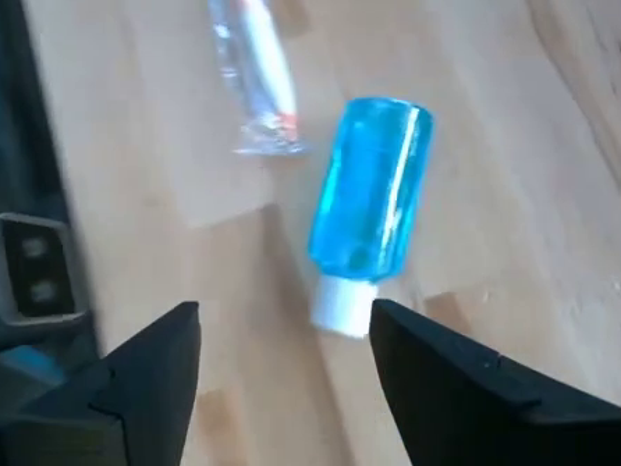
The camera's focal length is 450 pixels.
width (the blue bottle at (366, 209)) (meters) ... 0.037
